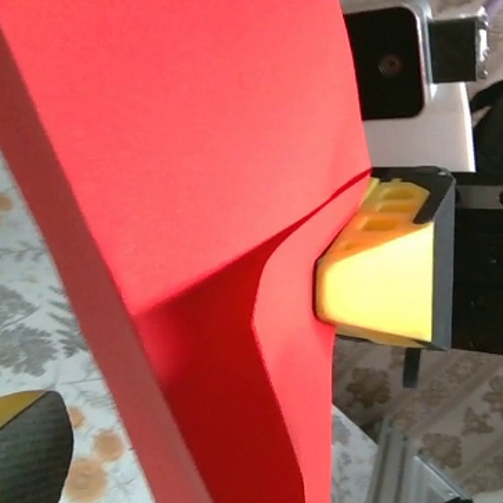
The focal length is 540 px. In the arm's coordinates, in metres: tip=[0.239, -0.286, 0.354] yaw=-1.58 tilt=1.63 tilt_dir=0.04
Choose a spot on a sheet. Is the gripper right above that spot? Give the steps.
Sheet: pixel (162, 119)
Where the gripper would land: (233, 496)
Offset right in the image ≈ -0.050 m
Offset up in the image ≈ 0.026 m
Image right, in the arm's axes = (cos(yaw), sin(yaw)) = (cos(-1.58), sin(-1.58)) = (-0.009, -1.000)
Image up, in the arm's axes = (-sin(yaw), cos(yaw)) = (1.000, -0.009)
Move = offset right × image right + offset up × image up = -0.050 × (-0.009, -1.000) + 0.026 × (1.000, -0.009) = (0.026, 0.050) m
Target = tip + move = (0.239, -0.286) + (0.026, 0.050) = (0.265, -0.236) m
Length of the move = √(0.026² + 0.050²) = 0.056 m
Lined up (within 0.02 m)? 0.056 ≥ 0.02, so no
